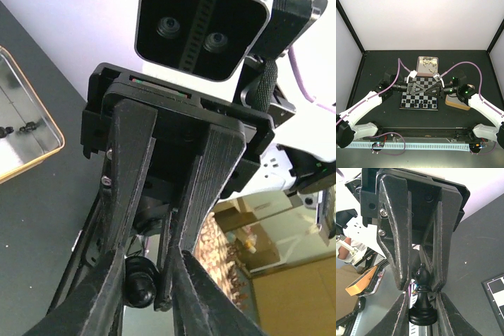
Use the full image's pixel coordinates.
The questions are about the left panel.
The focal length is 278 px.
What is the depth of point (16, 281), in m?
0.340
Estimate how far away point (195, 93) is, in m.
0.147
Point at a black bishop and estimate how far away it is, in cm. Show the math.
Pixel: (139, 283)
Edges: (140, 308), (142, 256)
Apparent size = sqrt((142 - 140)^2 + (308 - 256)^2) = 52 px
Physical size: about 1.8 cm
Depth = focal length * physical size / apparent size = 278 * 1.8 / 52 = 9.6 cm
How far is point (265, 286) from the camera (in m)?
3.241
